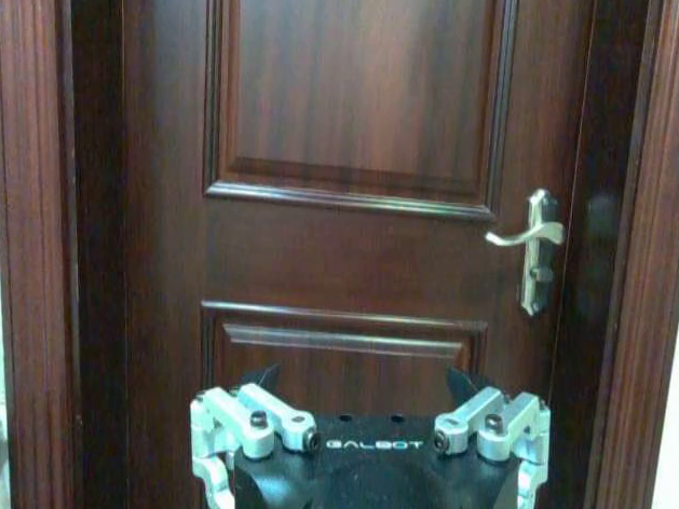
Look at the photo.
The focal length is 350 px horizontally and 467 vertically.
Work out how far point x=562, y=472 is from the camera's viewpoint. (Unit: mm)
Estimated at 496 millimeters.
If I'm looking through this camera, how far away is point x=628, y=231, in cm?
It's roughly 42.4 centimeters from the lens.
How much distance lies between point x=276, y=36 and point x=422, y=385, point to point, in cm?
They're about 44.7 centimeters apart.
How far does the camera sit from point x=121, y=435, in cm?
Maybe 52.3 centimeters.
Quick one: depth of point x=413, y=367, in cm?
The depth is 53.6 centimeters.
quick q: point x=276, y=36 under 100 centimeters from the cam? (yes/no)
Yes.
